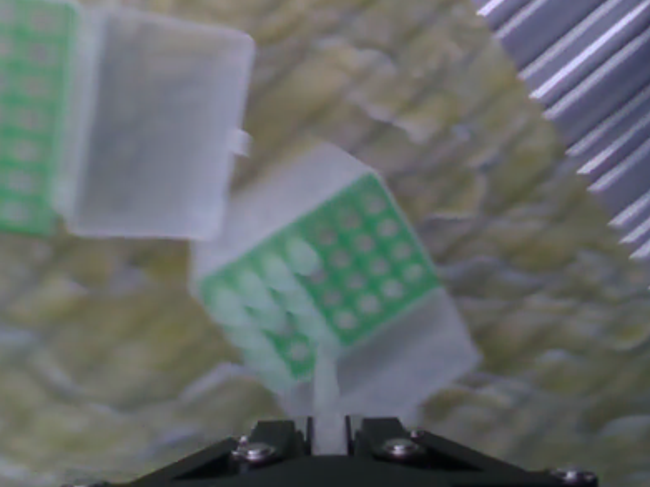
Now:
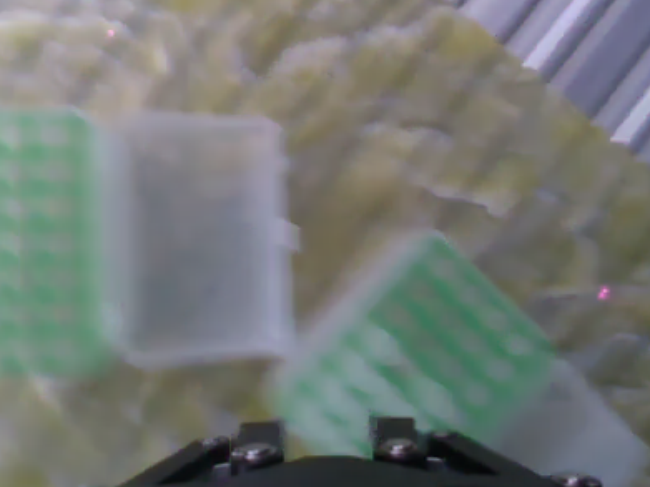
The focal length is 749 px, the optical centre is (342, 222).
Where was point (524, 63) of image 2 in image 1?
[478, 11]
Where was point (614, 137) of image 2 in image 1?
[534, 92]
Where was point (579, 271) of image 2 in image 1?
[467, 200]
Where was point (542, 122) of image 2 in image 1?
[476, 65]
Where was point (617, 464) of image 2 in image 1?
[458, 368]
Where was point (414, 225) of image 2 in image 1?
[342, 133]
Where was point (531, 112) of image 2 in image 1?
[469, 54]
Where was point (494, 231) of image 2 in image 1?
[409, 153]
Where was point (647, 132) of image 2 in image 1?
[559, 94]
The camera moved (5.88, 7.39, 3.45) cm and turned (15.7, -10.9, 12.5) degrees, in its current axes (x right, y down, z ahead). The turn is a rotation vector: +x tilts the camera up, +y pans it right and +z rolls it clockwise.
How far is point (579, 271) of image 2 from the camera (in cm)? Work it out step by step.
Same point in image 1: (467, 200)
Lens distortion: small
Corrected for the turn = (467, 200) rotated by (-15.7, 10.9, -12.5) degrees = (640, 367)
Disparity in y = 367 - 271 = 96 px
Pixels from centre = 367 - 222 = 145 px
Depth = (focal length × move down - pixels from centre × move ahead) / disparity = (749 × 7.39 - 145 × 3.45) / 96 = (5535.11 - 500.25) / 96 = 5034.86 / 96 = 52.4 cm
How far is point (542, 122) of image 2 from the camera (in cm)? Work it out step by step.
Same point in image 1: (476, 65)
Lens distortion: small
Corrected for the turn = (476, 65) rotated by (-15.7, 10.9, -12.5) degrees = (608, 227)
Disparity in y = 227 - 122 = 105 px
Pixels from centre = 227 - 222 = 5 px
Depth = (focal length × move down - pixels from centre × move ahead) / disparity = (749 × 7.39 - 5 × 3.45) / 105 = (5535.11 - 17.25) / 105 = 5517.86 / 105 = 52.6 cm
